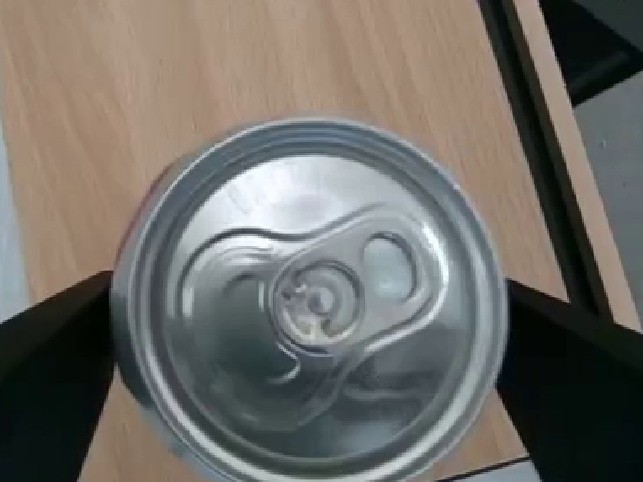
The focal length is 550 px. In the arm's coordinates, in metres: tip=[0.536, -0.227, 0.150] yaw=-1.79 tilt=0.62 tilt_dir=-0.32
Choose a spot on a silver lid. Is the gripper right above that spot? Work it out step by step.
Silver lid: pixel (308, 302)
Where the gripper would land: (300, 297)
Gap right in the image ≈ -0.002 m
Gap up in the image ≈ -0.004 m
Image right, in the arm's axes = (cos(yaw), sin(yaw)) = (cos(-1.79), sin(-1.79)) = (-0.217, -0.976)
Image up, in the arm's axes = (-sin(yaw), cos(yaw)) = (0.976, -0.217)
Move = gap right · image right + gap up · image up = -0.002 · (-0.217, -0.976) + (-0.004) · (0.976, -0.217) = (-0.003, 0.003) m
Goal = tip + move = (0.536, -0.227) + (-0.003, 0.003) = (0.533, -0.224) m
Distance to move = √((-0.003)² + 0.003²) = 0.004 m
Lined up (within 0.02 m)? 0.004 < 0.02, so yes
